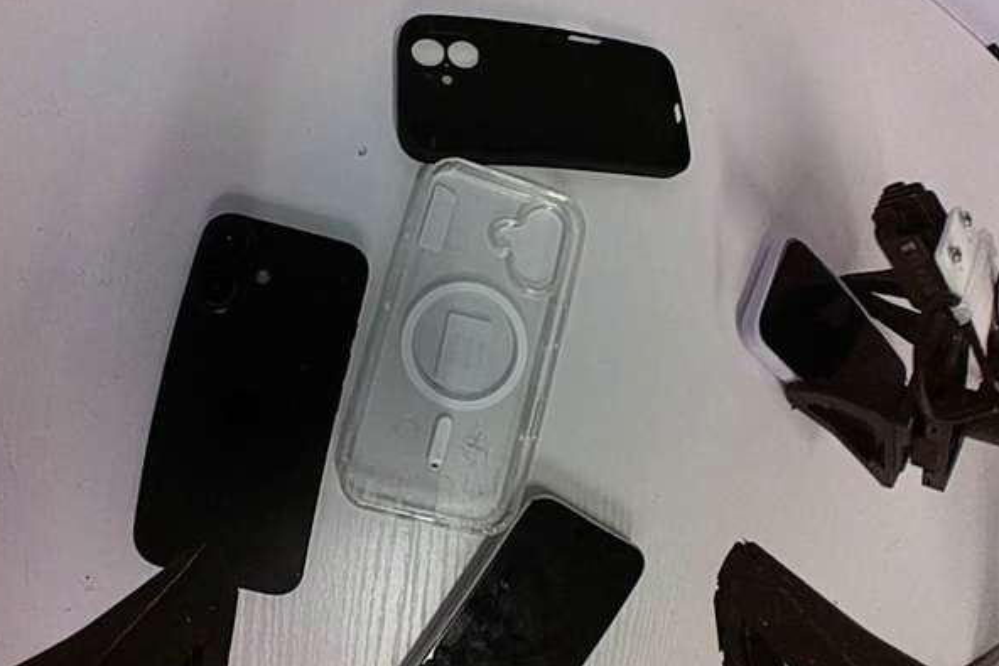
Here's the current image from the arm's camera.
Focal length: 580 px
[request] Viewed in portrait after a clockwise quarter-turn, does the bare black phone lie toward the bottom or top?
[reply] top
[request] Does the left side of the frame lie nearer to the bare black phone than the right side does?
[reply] yes
